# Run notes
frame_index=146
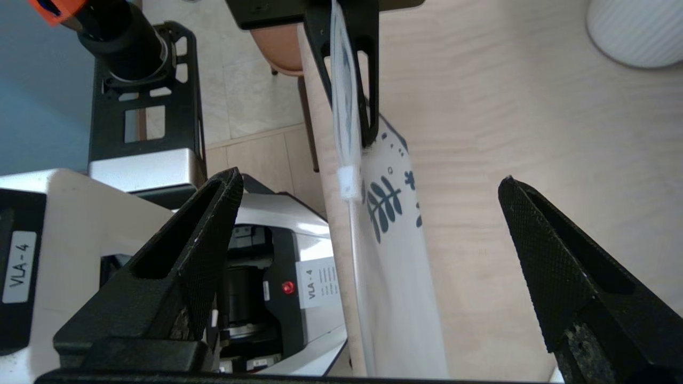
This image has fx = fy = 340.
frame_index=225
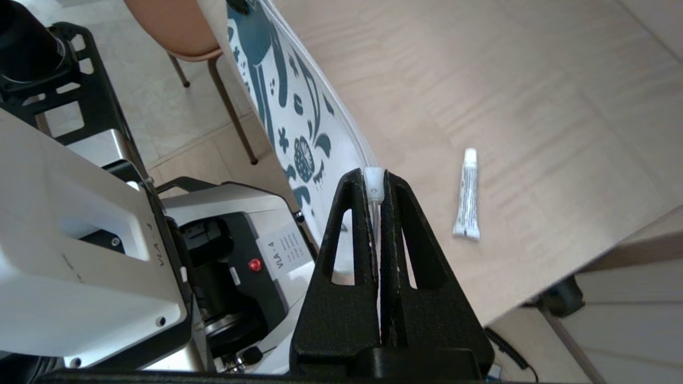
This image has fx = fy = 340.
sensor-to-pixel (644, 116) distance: 11.0 inches
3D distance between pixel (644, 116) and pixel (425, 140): 7.1 inches
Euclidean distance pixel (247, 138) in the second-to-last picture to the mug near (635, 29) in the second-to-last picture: 46.9 inches
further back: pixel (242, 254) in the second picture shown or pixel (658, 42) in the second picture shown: pixel (242, 254) in the second picture shown
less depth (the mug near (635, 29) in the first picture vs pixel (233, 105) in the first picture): the mug near (635, 29) in the first picture
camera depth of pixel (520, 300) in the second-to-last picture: 9.5 inches
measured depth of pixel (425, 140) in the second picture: 11.3 inches
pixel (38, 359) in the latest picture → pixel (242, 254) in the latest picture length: 18.1 inches
